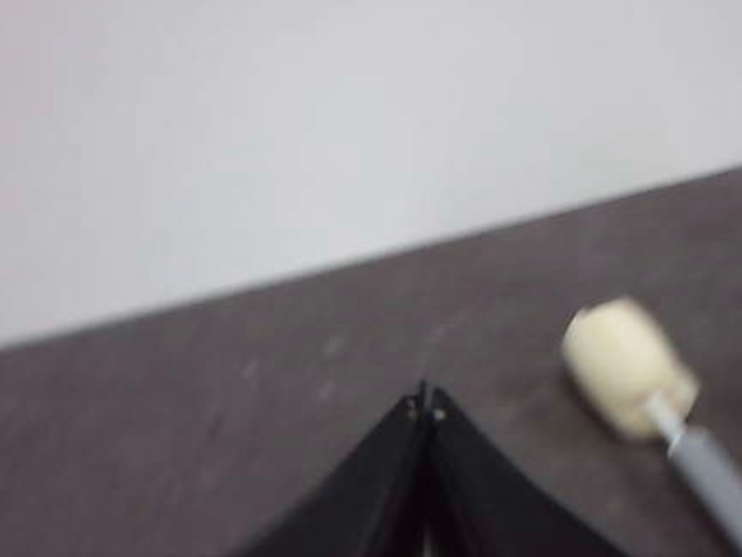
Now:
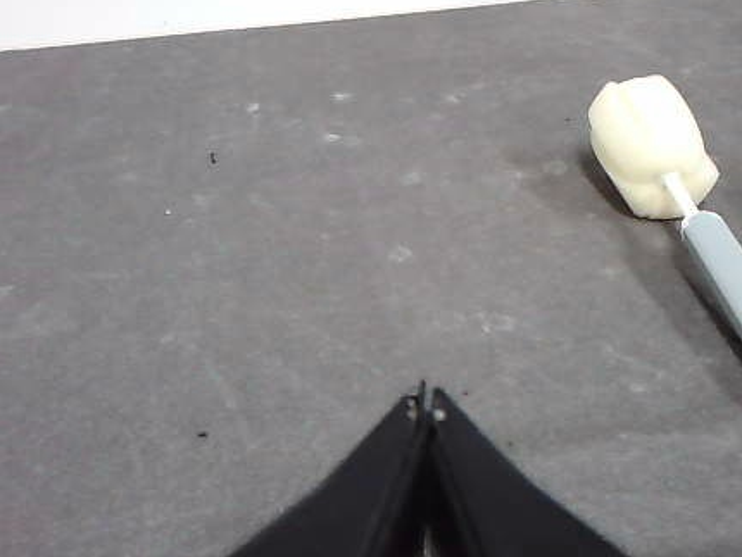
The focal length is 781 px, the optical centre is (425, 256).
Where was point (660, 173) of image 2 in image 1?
[642, 394]
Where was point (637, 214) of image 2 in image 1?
[627, 440]
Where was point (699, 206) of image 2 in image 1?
[687, 420]
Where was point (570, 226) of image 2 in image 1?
[565, 459]
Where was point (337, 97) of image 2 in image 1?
[328, 349]
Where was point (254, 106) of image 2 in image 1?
[251, 369]
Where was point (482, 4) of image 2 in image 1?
[454, 236]
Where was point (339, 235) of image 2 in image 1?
hidden
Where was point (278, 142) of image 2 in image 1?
[275, 404]
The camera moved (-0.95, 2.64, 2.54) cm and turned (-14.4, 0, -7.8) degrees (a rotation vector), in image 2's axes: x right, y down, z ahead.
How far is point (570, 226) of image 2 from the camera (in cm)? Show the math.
Match in image 1: (565, 459)
Lens distortion: small
Corrected for the turn = (565, 459) rotated by (14.4, 0, 7.8) degrees = (545, 275)
Disparity in y = 275 − 226 = 49 px
Pixels from centre = 275 − 256 = 19 px
Depth = (focal length × move down − pixels from centre × move ahead) ÷ disparity = (781 × 2.64 − 19 × 2.54) ÷ 49 = (2061.84 − 48.26) ÷ 49 = 2013.58 ÷ 49 = 41.1 cm
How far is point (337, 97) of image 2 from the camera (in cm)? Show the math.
Match in image 1: (328, 349)
Lens distortion: small
Corrected for the turn = (328, 349) rotated by (14.4, 0, 7.8) degrees = (329, 138)
Disparity in y = 138 − 97 = 41 px
Pixels from centre = 138 − 256 = -118 px
Depth = (focal length × move down − pixels from centre × move ahead) ÷ disparity = (781 × 2.64 − (-118) × 2.54) ÷ 41 = (2061.84 − (-299.72)) ÷ 41 = 2361.56 ÷ 41 = 57.6 cm
